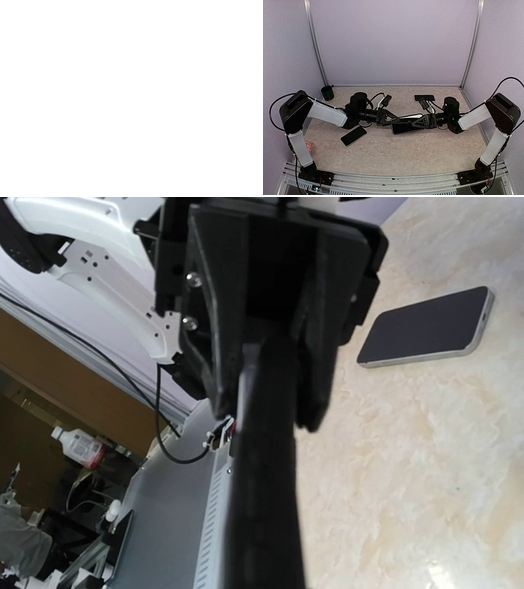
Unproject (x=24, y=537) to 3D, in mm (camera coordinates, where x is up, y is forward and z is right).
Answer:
(-946, 2431, -1519)

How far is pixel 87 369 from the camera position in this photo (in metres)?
1.67

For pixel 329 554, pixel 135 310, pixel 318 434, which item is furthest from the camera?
pixel 135 310

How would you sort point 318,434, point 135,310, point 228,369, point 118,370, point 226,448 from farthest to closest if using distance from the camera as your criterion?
point 118,370 → point 226,448 → point 135,310 → point 318,434 → point 228,369

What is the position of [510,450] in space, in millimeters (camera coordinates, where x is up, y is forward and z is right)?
(-35, 232, 155)

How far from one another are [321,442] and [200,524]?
216 millimetres

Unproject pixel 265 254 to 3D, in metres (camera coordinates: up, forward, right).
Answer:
(0.056, 0.163, 0.003)

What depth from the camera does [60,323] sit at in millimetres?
800

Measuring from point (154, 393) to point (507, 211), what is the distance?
73.2 centimetres

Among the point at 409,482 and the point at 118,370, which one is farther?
the point at 118,370

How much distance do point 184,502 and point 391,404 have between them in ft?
1.29

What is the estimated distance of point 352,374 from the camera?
44.6cm

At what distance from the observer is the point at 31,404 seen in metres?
5.70

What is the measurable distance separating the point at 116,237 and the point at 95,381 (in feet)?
4.87

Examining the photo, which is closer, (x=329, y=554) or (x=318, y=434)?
(x=329, y=554)

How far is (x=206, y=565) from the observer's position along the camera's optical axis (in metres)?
0.45

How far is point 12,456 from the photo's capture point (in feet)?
15.67

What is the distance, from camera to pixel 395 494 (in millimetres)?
293

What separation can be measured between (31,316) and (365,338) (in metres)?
0.68

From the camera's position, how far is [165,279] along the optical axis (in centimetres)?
18.6

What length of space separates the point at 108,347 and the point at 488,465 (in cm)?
76.2

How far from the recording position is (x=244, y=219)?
0.15 m

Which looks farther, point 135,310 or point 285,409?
point 135,310
